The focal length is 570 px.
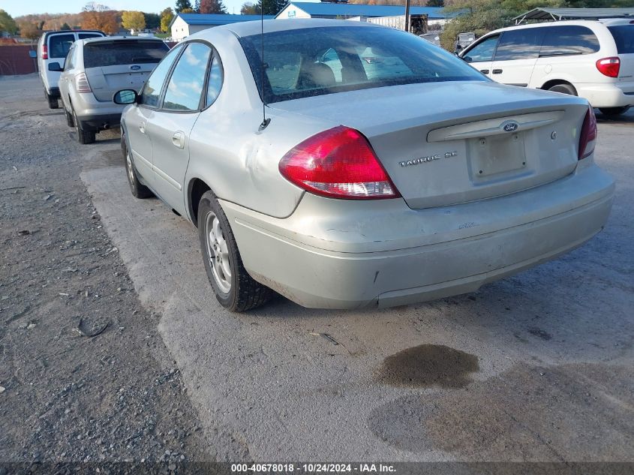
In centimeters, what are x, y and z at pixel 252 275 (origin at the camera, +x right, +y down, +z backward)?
(-35, 20, -305)

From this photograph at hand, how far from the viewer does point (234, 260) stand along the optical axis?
3184 millimetres

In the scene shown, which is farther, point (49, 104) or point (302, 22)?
point (49, 104)

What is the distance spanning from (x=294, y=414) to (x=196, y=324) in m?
1.11

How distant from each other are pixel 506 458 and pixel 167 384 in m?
1.61

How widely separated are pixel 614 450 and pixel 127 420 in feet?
6.73

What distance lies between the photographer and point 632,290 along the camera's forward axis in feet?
11.7

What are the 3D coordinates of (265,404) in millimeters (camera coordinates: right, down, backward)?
(-241, 778, -2643)

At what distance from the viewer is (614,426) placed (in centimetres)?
238

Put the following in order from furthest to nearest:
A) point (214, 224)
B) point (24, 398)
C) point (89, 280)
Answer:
point (89, 280) → point (214, 224) → point (24, 398)

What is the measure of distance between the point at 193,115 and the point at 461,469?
2643 mm

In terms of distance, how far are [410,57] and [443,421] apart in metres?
2.24

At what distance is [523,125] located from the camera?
2752mm

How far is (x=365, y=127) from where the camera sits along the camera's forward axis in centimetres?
251

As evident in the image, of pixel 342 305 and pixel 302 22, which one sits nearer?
pixel 342 305

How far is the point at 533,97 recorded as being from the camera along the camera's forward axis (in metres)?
2.88

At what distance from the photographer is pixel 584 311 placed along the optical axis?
3348mm

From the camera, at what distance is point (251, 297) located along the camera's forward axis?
3.34 metres

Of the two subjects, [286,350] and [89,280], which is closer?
[286,350]

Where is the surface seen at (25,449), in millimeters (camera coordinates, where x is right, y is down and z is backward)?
(-1237, 897, -2408)

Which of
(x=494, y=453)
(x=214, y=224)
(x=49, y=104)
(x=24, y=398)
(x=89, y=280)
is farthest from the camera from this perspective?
(x=49, y=104)

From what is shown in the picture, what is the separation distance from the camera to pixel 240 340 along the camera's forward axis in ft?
10.6

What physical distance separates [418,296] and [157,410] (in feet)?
4.30
